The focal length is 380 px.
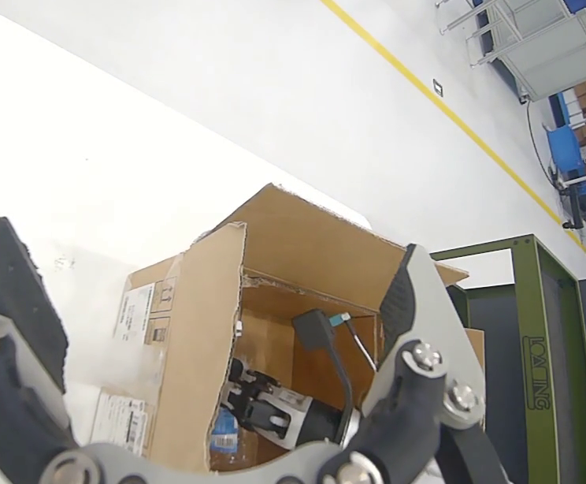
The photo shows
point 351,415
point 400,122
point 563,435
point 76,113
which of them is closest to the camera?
point 351,415

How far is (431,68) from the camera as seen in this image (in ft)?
9.65

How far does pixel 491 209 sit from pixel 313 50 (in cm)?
194.6

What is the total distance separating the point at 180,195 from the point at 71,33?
0.94m

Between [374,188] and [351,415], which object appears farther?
[374,188]

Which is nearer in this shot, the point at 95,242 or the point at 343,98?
the point at 95,242

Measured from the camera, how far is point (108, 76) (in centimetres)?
48.6

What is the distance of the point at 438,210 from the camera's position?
2.51 m

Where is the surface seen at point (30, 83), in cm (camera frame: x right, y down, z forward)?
(-32.7, -20.1, 40.8)

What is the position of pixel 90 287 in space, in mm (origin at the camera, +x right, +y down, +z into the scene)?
(-244, 57, 422)

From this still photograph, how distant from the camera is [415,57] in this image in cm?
278.7

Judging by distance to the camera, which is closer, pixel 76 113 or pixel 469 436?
pixel 469 436

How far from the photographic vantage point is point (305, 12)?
1.99m

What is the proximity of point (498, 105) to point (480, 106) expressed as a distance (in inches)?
19.51

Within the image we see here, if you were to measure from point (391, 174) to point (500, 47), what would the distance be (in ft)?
7.70

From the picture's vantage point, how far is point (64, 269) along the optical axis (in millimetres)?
403

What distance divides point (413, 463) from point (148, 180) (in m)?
0.50

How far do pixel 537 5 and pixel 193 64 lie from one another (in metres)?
3.30

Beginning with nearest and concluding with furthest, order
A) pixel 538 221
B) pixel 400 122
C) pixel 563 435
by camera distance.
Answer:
pixel 563 435, pixel 400 122, pixel 538 221

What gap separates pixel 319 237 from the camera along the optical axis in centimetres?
35.2

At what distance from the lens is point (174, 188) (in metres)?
0.53

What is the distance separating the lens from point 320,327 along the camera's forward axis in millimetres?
371

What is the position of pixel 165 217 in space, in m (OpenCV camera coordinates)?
(-0.179, -0.034, 0.513)
